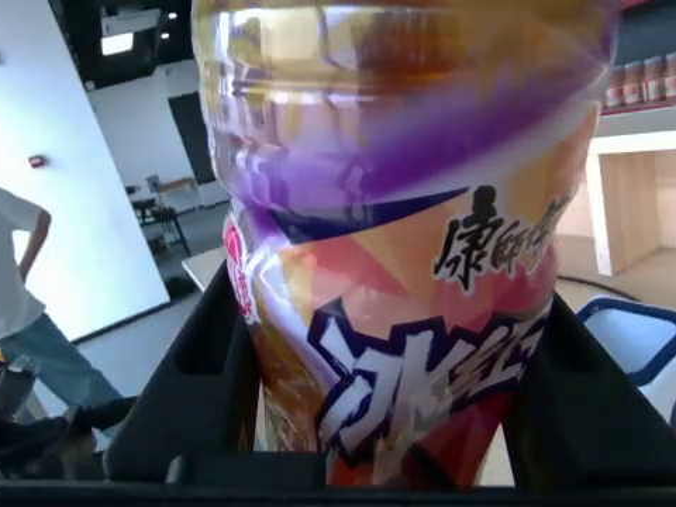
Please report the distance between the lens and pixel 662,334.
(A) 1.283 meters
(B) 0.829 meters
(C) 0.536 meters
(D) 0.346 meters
(D) 0.346 meters
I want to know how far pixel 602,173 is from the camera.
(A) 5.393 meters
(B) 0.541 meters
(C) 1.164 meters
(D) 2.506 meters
(B) 0.541 meters
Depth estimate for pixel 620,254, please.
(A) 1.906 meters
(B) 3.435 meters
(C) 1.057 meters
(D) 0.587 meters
(D) 0.587 meters
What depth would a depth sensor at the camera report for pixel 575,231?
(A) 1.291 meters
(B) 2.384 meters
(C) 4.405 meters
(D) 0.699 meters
(D) 0.699 meters
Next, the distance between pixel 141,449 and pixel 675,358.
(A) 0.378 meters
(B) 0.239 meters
(A) 0.378 meters
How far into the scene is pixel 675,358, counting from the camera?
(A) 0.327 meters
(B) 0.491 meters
(A) 0.327 meters
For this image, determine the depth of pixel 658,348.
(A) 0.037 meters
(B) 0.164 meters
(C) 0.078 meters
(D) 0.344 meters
(D) 0.344 meters
